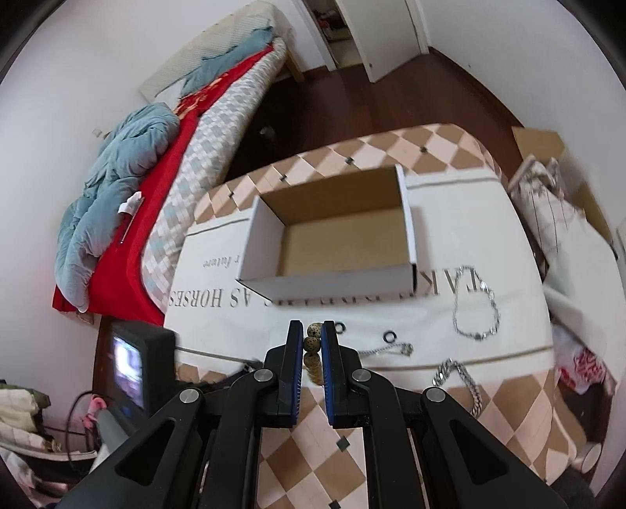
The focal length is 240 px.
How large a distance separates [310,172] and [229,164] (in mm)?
429

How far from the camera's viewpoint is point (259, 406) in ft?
0.22

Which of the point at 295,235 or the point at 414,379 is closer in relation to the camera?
the point at 414,379

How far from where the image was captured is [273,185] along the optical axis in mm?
411

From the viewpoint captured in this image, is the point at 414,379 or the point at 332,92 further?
the point at 332,92

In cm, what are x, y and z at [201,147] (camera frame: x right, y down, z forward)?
(-34.4, -37.0, 63.4)

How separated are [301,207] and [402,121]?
1061mm

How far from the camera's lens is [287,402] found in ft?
0.23

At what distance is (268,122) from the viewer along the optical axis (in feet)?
4.94

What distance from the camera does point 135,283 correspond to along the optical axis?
1.466 feet

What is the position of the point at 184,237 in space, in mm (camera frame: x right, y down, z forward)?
(-302, -67, 515)

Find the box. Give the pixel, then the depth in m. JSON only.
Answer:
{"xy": [333, 282], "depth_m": 0.231}

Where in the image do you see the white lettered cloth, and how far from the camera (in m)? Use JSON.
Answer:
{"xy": [470, 219], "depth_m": 0.245}

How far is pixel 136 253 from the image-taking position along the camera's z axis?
0.45m

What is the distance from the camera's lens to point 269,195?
0.30 meters

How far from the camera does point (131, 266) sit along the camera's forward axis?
0.44m

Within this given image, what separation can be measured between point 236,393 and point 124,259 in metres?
0.60

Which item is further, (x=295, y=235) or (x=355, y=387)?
(x=295, y=235)

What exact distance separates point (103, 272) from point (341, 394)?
0.79m
